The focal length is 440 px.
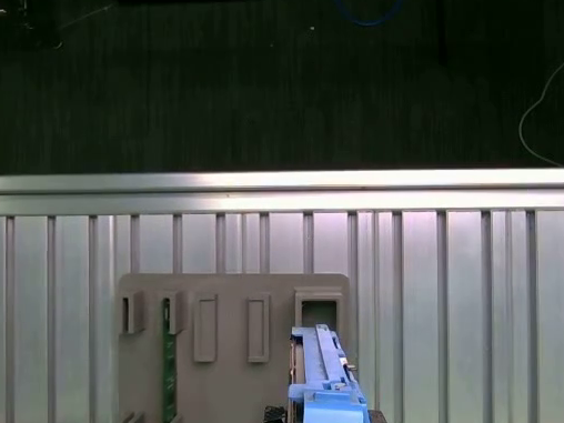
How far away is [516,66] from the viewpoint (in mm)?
1209

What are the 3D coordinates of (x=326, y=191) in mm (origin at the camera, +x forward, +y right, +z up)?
(397, 41, 18)

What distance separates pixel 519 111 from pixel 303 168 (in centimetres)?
61.4

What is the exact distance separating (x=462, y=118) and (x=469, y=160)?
0.387 feet

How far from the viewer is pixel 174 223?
0.402 metres

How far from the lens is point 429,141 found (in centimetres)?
120.8

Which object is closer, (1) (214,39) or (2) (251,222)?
(2) (251,222)

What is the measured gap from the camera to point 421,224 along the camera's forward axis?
39.0 centimetres

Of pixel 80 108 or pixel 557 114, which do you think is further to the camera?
pixel 80 108

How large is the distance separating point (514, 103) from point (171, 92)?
0.956m

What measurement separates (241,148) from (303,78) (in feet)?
0.854

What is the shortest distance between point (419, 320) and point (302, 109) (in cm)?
93.7

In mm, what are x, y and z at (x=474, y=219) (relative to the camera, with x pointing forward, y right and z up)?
(387, 173, -7)

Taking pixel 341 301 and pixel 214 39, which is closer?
pixel 341 301

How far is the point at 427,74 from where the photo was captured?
1.222 m

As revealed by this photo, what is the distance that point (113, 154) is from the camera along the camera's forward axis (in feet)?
4.168

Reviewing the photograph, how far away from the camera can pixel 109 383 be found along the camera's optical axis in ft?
1.298

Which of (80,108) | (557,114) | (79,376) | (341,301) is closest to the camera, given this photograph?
(341,301)

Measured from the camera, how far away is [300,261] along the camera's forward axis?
0.393 metres

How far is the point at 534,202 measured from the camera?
383mm

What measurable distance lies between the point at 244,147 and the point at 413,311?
925 mm

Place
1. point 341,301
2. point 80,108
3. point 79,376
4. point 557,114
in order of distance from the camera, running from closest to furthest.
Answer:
point 341,301 → point 79,376 → point 557,114 → point 80,108

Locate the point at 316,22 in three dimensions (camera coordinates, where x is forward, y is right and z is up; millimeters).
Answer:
(1253, 99, 526)
